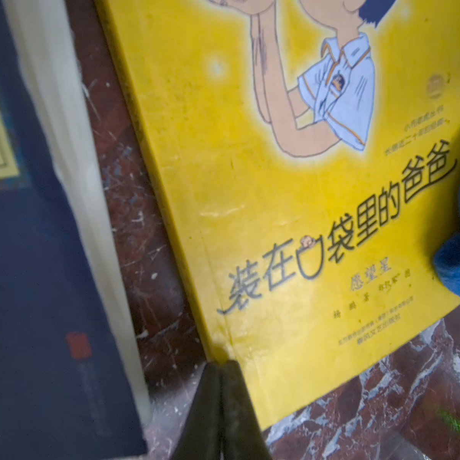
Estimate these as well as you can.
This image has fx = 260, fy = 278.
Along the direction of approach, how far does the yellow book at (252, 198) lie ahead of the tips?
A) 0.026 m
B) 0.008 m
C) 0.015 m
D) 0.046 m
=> A)
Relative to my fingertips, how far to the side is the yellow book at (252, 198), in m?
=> 0.011 m to the right.
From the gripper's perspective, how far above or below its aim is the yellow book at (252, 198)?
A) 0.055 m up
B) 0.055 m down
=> A)
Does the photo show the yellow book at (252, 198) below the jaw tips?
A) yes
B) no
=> B)
